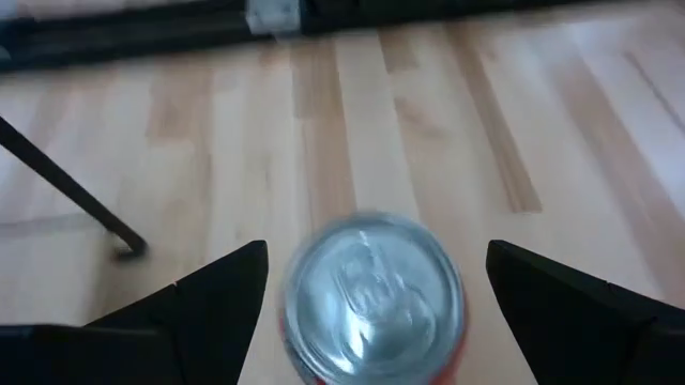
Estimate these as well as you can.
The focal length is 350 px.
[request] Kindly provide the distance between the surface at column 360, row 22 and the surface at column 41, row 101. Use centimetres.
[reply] 32.3
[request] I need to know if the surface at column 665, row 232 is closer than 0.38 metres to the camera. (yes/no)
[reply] Yes
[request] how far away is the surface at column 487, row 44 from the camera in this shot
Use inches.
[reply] 13.4
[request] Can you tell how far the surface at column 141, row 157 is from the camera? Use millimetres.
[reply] 294
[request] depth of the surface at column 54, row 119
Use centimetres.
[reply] 32.1
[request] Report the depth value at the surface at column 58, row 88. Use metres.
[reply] 0.342
